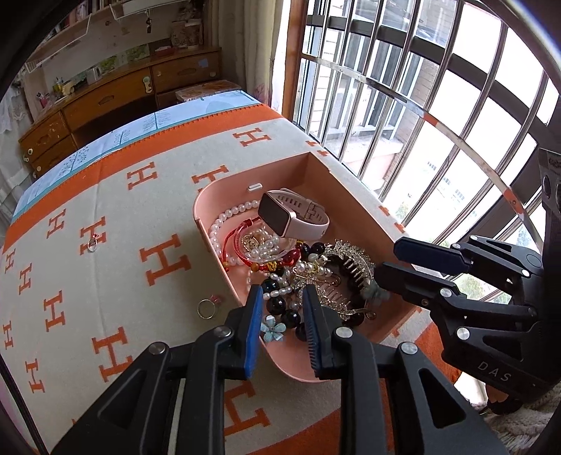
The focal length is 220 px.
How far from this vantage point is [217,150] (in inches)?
11.10

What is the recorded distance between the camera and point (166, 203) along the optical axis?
22.4 centimetres

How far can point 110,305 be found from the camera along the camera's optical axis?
0.501 ft

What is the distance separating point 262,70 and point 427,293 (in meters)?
0.738

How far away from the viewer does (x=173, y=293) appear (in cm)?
16.9

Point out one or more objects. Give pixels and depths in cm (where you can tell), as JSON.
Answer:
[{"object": "blue flower earring", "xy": [274, 331], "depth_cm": 14.6}, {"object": "barred window", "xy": [420, 104]}, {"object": "gold hair comb", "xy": [363, 264], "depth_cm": 17.1}, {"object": "pink tray", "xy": [315, 174], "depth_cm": 21.7}, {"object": "pink watch", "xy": [294, 215], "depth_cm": 16.6}]

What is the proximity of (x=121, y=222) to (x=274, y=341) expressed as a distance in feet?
0.700

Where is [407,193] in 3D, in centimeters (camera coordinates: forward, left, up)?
(56.5, -38.9, 13.4)

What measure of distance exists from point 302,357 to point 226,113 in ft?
1.324

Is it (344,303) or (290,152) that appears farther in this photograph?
(290,152)

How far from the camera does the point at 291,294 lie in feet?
0.553

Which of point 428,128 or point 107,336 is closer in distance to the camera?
point 107,336

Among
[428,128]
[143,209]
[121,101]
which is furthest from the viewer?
[121,101]

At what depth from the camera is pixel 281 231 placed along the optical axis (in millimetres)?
172

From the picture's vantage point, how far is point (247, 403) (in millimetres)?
126

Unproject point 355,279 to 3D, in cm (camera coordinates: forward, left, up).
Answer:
(16.8, -6.3, -3.5)

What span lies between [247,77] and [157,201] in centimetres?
66.7

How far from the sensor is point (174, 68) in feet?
2.219
